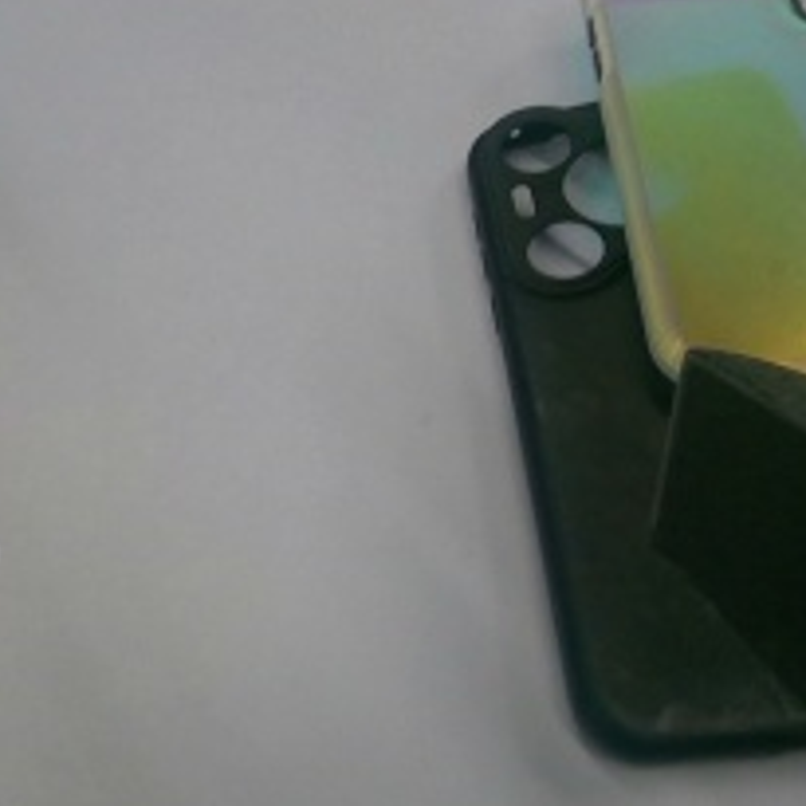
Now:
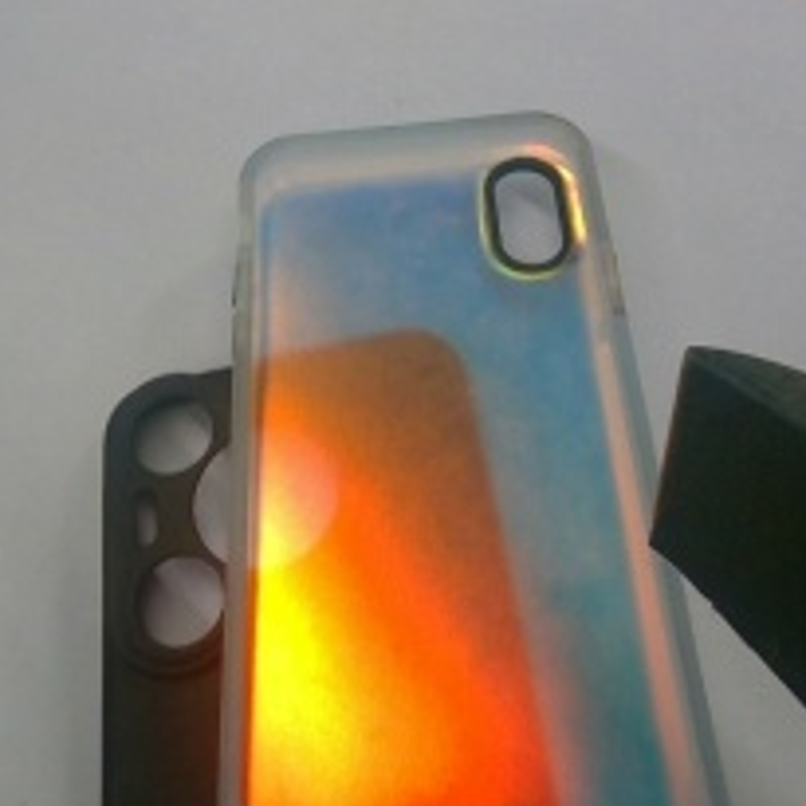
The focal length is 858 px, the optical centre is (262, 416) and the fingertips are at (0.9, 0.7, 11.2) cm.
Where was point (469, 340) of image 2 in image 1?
[784, 72]
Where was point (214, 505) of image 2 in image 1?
[584, 188]
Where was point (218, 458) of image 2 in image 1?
[580, 159]
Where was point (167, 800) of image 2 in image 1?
[577, 370]
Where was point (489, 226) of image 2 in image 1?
out of view
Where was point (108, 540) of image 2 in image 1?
[488, 218]
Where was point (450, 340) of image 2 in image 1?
[768, 73]
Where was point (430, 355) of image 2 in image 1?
[752, 84]
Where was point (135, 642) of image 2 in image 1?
[529, 275]
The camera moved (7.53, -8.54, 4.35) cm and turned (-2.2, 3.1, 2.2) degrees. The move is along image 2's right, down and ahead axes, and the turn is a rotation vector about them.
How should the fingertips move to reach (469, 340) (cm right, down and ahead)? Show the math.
Same point in image 1: (784, 72)
Lens distortion: small
With the camera's turn undone = (784, 72) rotated by (2.2, -3.1, -2.2) degrees = (716, 26)
Shift in y = 26 - 340 = -314 px
Pixels from centre = 26 - 416 = -390 px
Depth = (focal length * move down - pixels from centre * move ahead) / shift = (858 * (-8.54) - (-390) * 4.35) / (-314) = (-7327.32 - (-1696.5)) / (-314) = -5630.82 / (-314) = 17.9 cm
Right of the camera = (x - centre x) * depth / focal length = (469 - 262) * 17.9 / 858 = 4.3 cm
Down from the camera = (y - centre y) * depth / focal length = (340 - 416) * 17.9 / 858 = -1.6 cm
Offset = (right, down, depth) - fingertips = (4.3, -1.6, 17.9) - (0.9, 0.7, 11.2) = (3.4, -2.3, 6.7) cm
Between the fingers? no
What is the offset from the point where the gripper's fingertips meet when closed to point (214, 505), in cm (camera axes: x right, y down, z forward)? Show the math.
Same point in image 1: (584, 188)
Lens distortion: small
With the camera's turn undone = (584, 188) rotated by (2.2, -3.1, -2.2) degrees = (526, 146)
Shift in y = 146 - 505 = -359 px
Pixels from centre = 146 - 416 = -270 px
Depth = (focal length * move down - pixels from centre * move ahead) / shift = (858 * (-8.54) - (-270) * 4.35) / (-359) = (-7327.32 - (-1174.5)) / (-359) = -6152.82 / (-359) = 17.1 cm
Right of the camera = (x - centre x) * depth / focal length = (214 - 262) * 17.1 / 858 = -1.0 cm
Down from the camera = (y - centre y) * depth / focal length = (505 - 416) * 17.1 / 858 = 1.8 cm
Offset = (right, down, depth) - fingertips = (-1.0, 1.8, 17.1) - (0.9, 0.7, 11.2) = (-1.9, 1.1, 5.9) cm
Between the fingers? no
